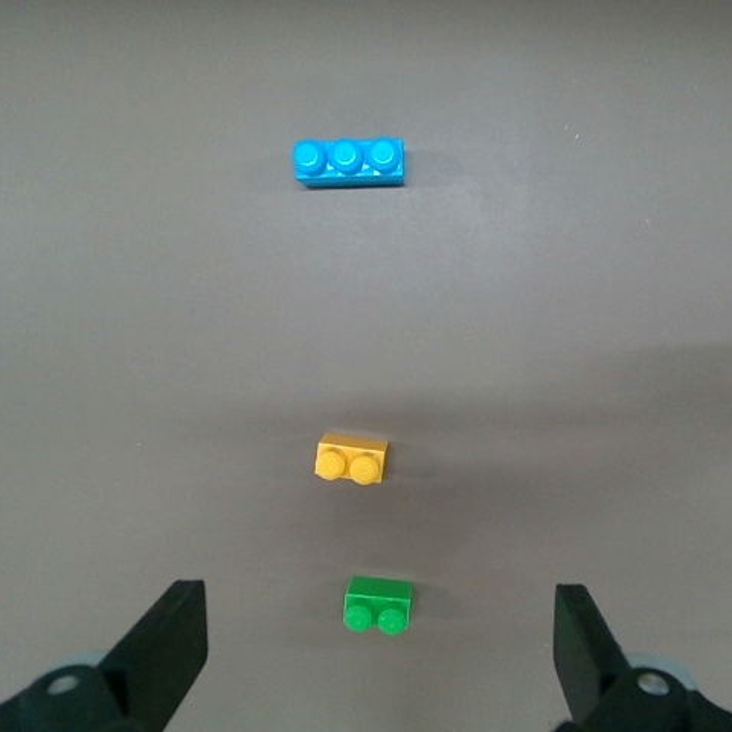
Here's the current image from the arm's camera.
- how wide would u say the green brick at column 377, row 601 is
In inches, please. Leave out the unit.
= 2.4
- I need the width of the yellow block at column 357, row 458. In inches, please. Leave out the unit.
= 1.6
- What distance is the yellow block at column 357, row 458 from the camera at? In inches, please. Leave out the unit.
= 21.2
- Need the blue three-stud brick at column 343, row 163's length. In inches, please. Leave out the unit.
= 3.7
